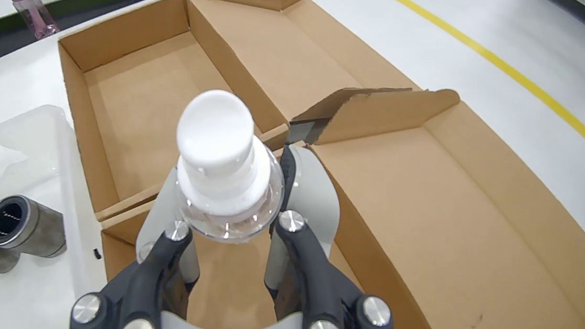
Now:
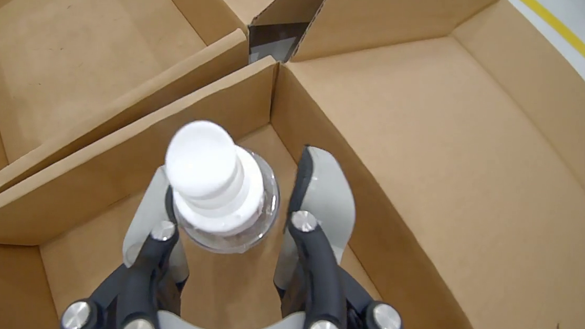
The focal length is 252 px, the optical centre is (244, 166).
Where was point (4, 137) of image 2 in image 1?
[112, 171]
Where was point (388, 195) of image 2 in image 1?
[368, 223]
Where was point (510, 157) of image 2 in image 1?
[455, 209]
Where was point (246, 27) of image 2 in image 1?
[288, 122]
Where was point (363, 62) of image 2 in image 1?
[357, 146]
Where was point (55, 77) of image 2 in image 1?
[150, 134]
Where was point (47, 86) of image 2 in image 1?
[144, 139]
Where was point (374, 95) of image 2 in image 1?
[363, 166]
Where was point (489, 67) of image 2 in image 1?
[449, 148]
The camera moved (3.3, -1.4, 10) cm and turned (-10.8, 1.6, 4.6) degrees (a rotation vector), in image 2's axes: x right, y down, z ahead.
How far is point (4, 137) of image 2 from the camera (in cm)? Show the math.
In image 1: (112, 171)
Lens distortion: too large to triangulate
Depth ~ 21.6 cm
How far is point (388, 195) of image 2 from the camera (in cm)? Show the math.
In image 1: (368, 223)
Lens distortion: small
Without the rotation = (368, 223) rotated by (10.8, -1.6, -4.6) degrees = (359, 165)
Disparity in y = 165 - 195 = -30 px
Pixels from centre = 165 - 166 = -1 px
Depth = (focal length * move down - pixels from centre * move ahead) / disparity = (252 * (-1.4) - (-1) * 10) / (-30) = (-352.8 - (-10)) / (-30) = -342.8 / (-30) = 11.4 cm
